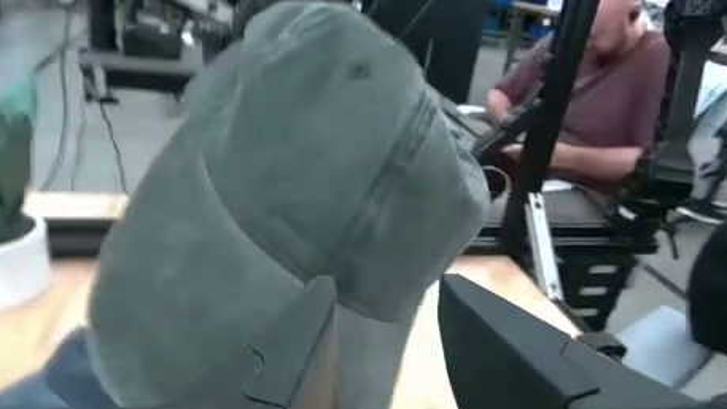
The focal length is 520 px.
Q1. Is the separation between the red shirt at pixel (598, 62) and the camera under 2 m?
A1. yes

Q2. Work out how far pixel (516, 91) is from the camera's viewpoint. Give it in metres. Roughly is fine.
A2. Seen from the camera, pixel (516, 91) lies at a depth of 1.8 m.

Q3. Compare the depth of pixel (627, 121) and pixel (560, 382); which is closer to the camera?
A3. Between pixel (627, 121) and pixel (560, 382), the one more in the foreground is pixel (560, 382).

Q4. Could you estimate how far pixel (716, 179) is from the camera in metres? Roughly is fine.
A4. Pixel (716, 179) lies at roughly 3.3 m from the camera.

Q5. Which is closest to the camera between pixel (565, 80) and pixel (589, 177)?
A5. Depth-wise, of pixel (565, 80) and pixel (589, 177), the nearer is pixel (565, 80).

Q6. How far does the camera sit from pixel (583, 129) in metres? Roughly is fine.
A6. The distance from the camera to pixel (583, 129) is 1.6 m.

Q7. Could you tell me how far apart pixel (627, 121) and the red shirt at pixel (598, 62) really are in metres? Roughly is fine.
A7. The segment joining pixel (627, 121) and the red shirt at pixel (598, 62) has a length of 0.2 m.

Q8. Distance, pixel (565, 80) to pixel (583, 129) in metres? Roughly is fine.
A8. Taking depth into account, pixel (565, 80) and pixel (583, 129) are 1.0 m apart.

